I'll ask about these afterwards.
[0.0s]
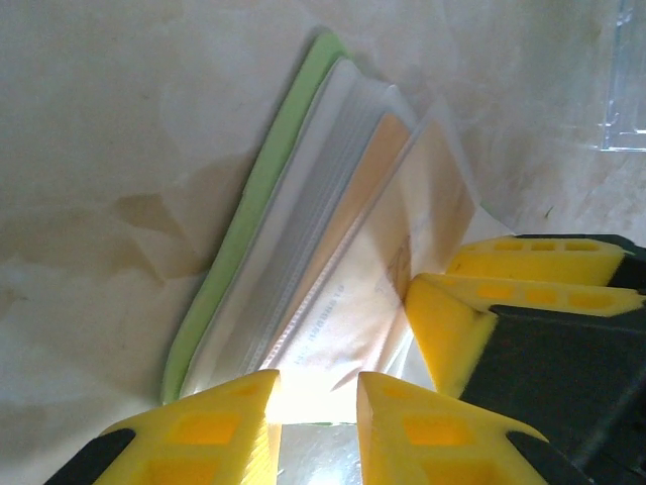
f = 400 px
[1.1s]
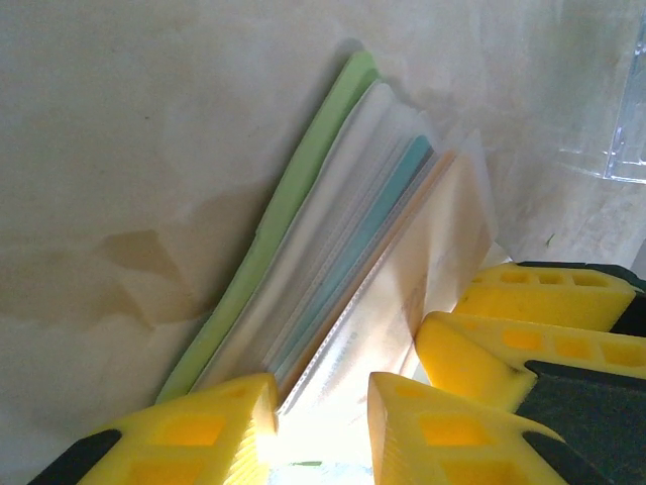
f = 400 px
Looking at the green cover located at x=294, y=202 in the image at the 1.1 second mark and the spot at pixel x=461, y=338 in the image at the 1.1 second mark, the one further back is the spot at pixel x=461, y=338 in the image at the 1.1 second mark.
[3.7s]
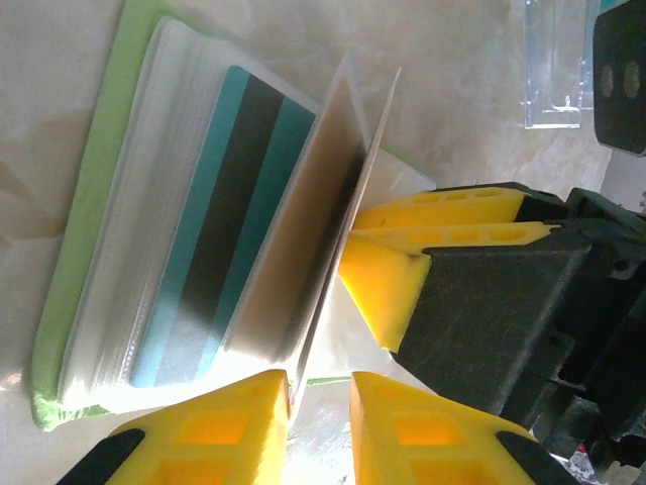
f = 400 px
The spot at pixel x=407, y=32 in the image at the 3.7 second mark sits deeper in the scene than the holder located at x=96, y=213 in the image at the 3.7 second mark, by 6.2 cm.
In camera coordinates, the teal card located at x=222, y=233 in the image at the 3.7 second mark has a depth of 11.5 cm.
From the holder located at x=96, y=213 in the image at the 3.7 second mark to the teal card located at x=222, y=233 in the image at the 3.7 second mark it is 3.3 cm.
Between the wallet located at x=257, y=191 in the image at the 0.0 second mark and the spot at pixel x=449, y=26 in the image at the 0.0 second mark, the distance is 8.5 cm.
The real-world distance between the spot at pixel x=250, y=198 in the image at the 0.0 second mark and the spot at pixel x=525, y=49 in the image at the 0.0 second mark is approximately 13.6 cm.
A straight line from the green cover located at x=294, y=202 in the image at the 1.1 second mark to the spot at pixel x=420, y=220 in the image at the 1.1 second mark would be 3.7 cm long.
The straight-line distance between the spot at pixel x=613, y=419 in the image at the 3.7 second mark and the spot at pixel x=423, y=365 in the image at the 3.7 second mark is 4.7 cm.
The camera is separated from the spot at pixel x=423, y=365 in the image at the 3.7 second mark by 11.6 cm.
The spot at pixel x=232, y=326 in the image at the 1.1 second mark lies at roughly 8.5 cm from the camera.
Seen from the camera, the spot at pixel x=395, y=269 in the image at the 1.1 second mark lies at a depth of 10.6 cm.
